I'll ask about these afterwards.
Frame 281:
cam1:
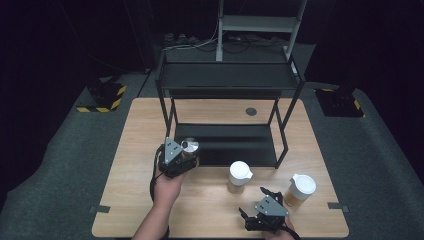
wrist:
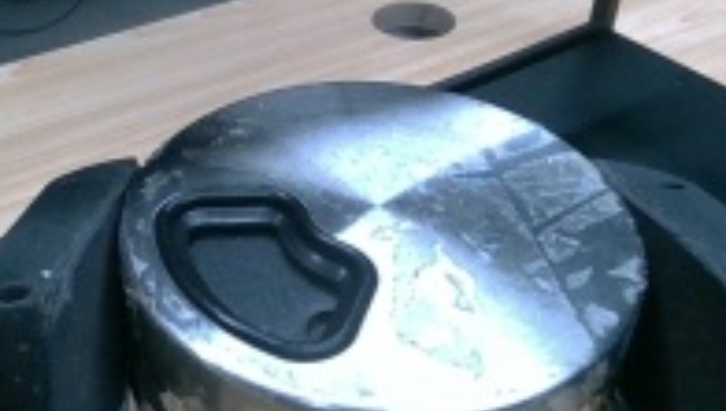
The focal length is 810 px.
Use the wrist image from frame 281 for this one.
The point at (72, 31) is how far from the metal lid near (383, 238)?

approx. 1.892 m

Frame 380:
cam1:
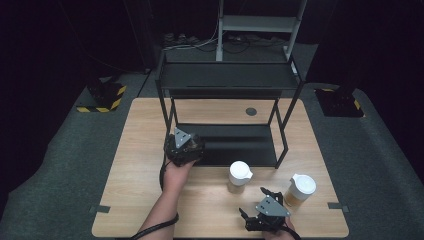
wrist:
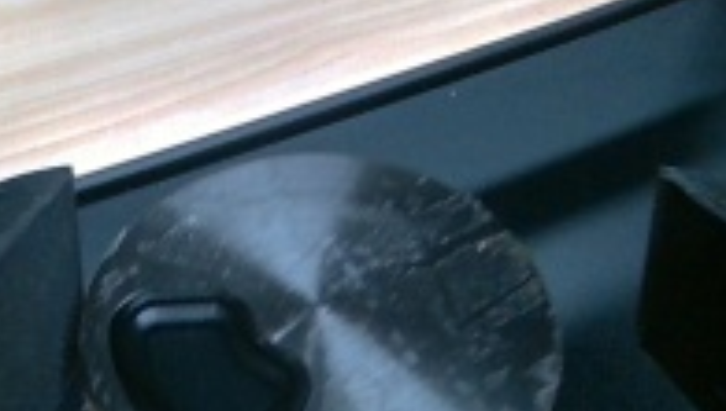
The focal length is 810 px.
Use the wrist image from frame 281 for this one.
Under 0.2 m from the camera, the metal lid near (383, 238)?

yes

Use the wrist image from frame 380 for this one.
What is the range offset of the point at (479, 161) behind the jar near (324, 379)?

approx. 0.207 m

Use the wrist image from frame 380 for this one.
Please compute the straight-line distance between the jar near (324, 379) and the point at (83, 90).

approx. 0.274 m

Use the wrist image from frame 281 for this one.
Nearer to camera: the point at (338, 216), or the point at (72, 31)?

the point at (338, 216)

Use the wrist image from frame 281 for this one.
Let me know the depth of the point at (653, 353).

approx. 0.087 m

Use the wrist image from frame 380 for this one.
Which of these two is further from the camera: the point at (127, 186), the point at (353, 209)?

the point at (127, 186)

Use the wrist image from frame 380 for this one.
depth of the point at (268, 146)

approx. 0.281 m

